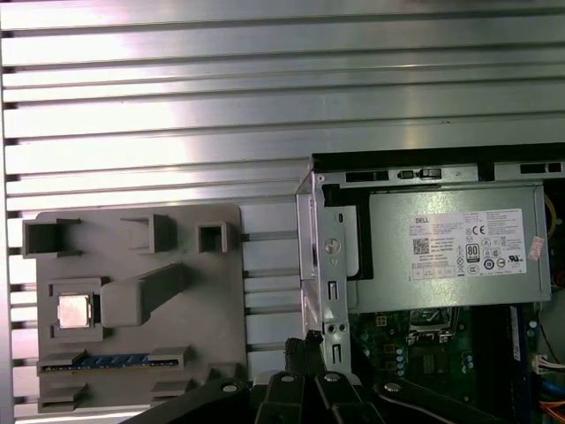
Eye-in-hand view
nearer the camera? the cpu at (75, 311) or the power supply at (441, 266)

The power supply

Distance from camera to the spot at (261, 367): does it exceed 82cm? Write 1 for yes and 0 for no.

0

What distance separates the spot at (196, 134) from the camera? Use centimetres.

38.7cm

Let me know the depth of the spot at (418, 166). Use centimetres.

21.7cm

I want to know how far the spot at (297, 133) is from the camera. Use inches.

15.3in

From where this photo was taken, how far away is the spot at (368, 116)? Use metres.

0.391m

